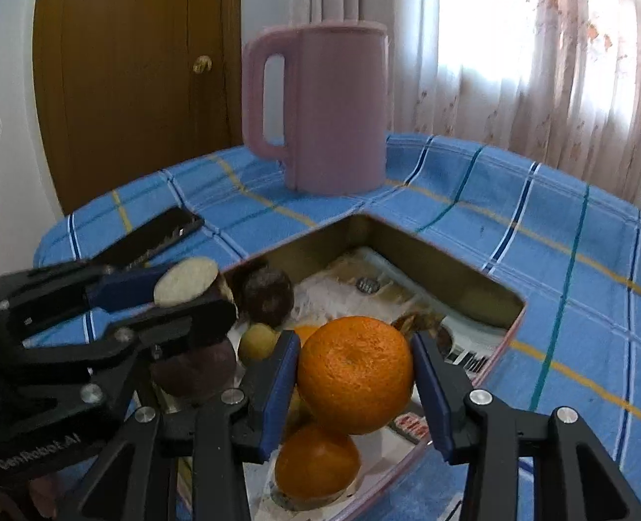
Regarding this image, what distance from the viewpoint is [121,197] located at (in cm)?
34.3

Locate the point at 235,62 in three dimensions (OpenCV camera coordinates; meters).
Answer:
(-0.300, -0.646, 0.818)

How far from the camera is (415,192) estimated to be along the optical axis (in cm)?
36.4

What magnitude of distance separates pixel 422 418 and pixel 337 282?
124 millimetres

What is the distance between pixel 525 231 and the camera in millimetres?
273

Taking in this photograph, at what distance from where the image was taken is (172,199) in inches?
14.06

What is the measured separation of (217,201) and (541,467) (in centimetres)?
38.8

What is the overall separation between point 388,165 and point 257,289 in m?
0.316

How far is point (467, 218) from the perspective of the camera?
30.8cm

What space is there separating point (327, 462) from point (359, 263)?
6.62 inches

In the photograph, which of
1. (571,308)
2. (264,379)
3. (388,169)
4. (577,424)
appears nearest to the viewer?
(577,424)

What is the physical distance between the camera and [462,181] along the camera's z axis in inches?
13.38

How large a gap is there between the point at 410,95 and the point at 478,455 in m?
1.057

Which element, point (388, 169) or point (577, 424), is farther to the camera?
point (388, 169)

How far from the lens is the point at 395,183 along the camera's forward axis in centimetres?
38.8

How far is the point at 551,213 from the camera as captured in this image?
26.5cm

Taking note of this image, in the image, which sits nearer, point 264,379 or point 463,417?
point 463,417

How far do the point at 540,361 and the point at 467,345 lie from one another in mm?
57

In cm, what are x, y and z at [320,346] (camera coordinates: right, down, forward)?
(0.0, 3.1, 10.8)

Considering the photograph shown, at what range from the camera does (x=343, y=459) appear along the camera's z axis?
0.337 feet

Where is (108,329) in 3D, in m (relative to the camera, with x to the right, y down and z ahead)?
(-0.075, 0.023, 0.085)

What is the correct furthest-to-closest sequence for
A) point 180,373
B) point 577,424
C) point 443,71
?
point 443,71
point 180,373
point 577,424

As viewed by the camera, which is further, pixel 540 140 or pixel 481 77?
pixel 540 140
